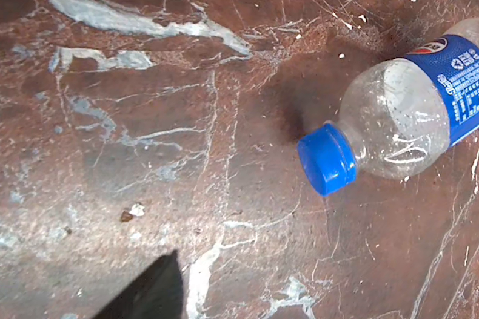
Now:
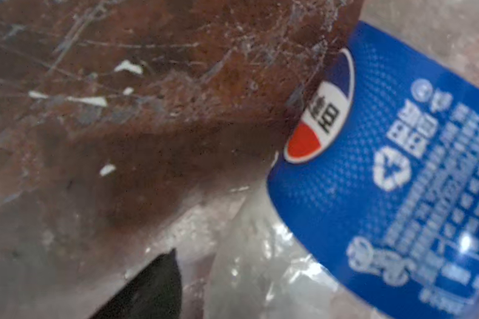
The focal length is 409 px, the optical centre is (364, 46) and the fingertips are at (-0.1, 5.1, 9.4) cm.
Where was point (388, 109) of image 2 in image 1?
[460, 51]
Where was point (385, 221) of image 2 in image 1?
[451, 75]
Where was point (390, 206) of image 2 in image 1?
[454, 72]
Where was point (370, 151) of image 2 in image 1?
[451, 57]
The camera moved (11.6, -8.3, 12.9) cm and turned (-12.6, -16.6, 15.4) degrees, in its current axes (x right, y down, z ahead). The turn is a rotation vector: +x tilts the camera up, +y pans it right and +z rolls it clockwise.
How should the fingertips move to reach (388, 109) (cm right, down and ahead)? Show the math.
In image 1: (460, 51)
Lens distortion: small
With the camera's turn undone = (460, 51) rotated by (12.6, 16.6, -15.4) degrees = (587, -93)
Shift in y = -93 - 109 = -202 px
Pixels from centre = -93 - 46 = -139 px
Depth = (focal length · move down - pixels from centre · move ahead) / shift = (409 · (-8.3) - (-139) · 12.9) / (-202) = (-3394.7 - (-1793.1)) / (-202) = -1601.6 / (-202) = 7.9 cm
Right of the camera = (x - centre x) · depth / focal length = (388 - 364) · 7.9 / 409 = 0.5 cm
Down from the camera = (y - centre y) · depth / focal length = (109 - 46) · 7.9 / 409 = 1.2 cm
From the fingertips = (right, down, depth) - fingertips = (0.5, 1.2, 7.9) - (-0.1, 5.1, 9.4) = (0.6, -3.9, -1.5) cm
If I closed now, would that point be between the fingertips? no
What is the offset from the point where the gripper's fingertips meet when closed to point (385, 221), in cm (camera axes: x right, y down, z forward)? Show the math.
In image 1: (451, 75)
Lens distortion: small
With the camera's turn undone = (451, 75) rotated by (12.6, 16.6, -15.4) degrees = (581, -62)
Shift in y = -62 - 221 = -283 px
Pixels from centre = -62 - 46 = -108 px
Depth = (focal length · move down - pixels from centre · move ahead) / shift = (409 · (-8.3) - (-108) · 12.9) / (-283) = (-3394.7 - (-1393.2)) / (-283) = -2001.5 / (-283) = 7.1 cm
Right of the camera ≈ 0.4 cm
Down from the camera ≈ 2.8 cm
From the fingertips = (right, down, depth) - fingertips = (0.4, 2.8, 7.1) - (-0.1, 5.1, 9.4) = (0.5, -2.3, -2.3) cm
If I closed now, would that point be between the fingertips? no
